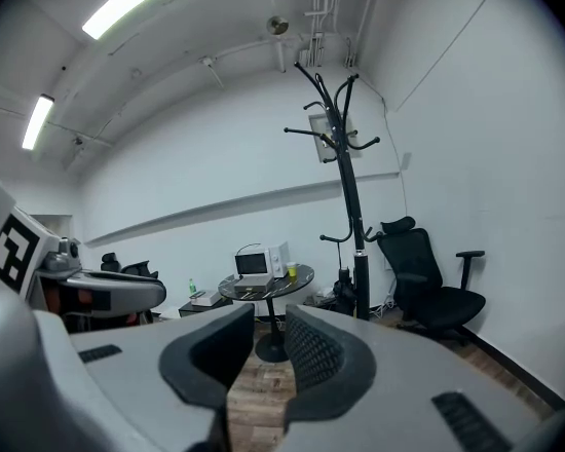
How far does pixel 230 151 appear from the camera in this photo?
1.53m

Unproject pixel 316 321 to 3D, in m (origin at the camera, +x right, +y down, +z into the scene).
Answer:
(0.019, 0.049, 0.073)

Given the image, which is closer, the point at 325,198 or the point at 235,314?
the point at 235,314

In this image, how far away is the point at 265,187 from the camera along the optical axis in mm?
1510

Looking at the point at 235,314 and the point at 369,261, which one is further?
the point at 369,261

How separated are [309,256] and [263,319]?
36.91 inches

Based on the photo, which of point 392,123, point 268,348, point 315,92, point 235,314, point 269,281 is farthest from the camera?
point 315,92

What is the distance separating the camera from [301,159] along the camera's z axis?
4.859ft

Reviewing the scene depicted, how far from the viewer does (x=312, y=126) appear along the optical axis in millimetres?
1497

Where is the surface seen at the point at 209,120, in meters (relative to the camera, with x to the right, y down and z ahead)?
(-0.861, -1.274, 1.544)

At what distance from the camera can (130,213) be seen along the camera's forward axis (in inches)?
65.60

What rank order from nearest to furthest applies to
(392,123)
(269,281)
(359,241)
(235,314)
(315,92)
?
(235,314) < (359,241) < (269,281) < (392,123) < (315,92)

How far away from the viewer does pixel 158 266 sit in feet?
5.54

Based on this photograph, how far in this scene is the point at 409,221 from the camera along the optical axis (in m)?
1.27

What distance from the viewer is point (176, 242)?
165.5 cm

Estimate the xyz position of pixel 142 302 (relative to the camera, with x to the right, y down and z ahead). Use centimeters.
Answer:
(-14.0, 7.7, 11.1)

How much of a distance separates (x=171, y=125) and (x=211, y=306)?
2293 millimetres

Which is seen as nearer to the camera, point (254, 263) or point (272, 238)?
point (254, 263)

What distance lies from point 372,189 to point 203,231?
186.1cm

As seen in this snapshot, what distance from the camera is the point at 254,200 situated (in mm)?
1625

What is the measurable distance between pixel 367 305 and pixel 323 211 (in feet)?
3.82

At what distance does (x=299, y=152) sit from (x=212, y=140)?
1.00m

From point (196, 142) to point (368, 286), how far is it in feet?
6.82
